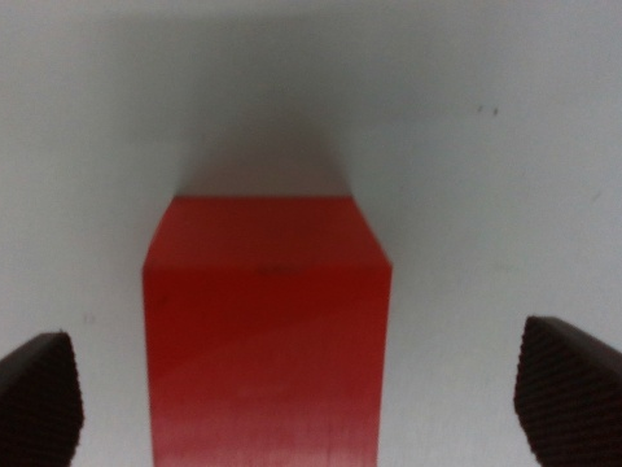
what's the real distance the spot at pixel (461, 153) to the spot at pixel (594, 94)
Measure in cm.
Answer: 3.8
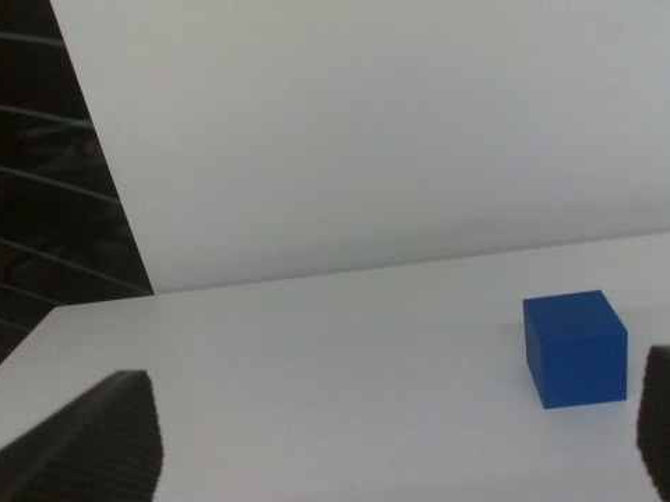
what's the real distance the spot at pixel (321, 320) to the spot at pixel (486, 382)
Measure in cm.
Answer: 16.1
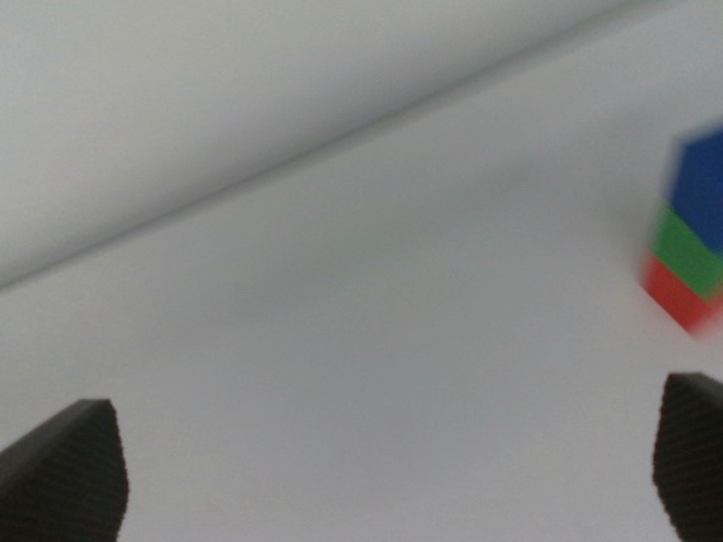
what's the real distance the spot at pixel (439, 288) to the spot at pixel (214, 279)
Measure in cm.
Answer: 19.3
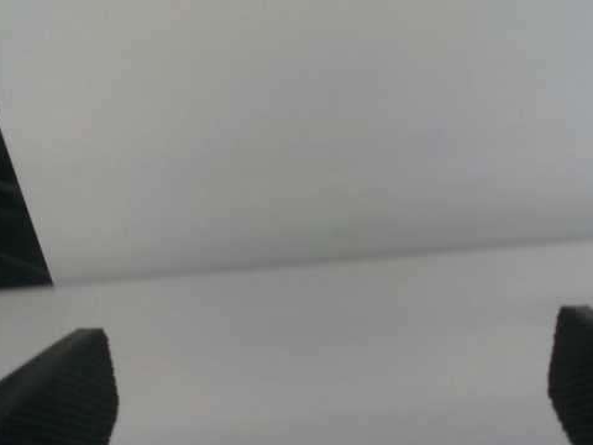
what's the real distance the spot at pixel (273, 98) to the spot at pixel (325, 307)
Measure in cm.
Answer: 22.0
